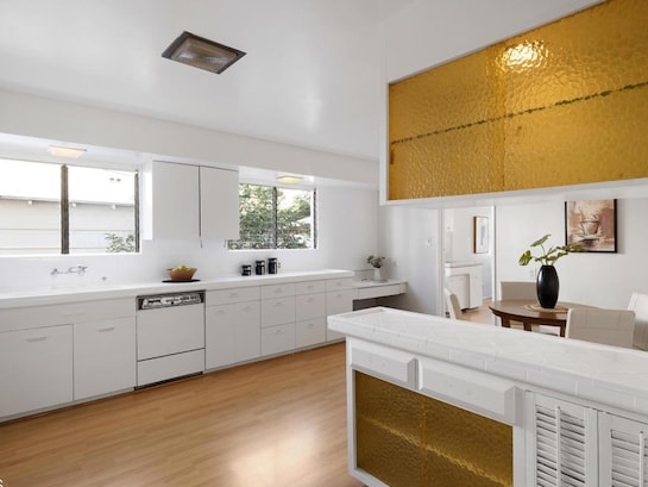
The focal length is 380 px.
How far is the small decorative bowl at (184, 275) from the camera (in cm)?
419.9
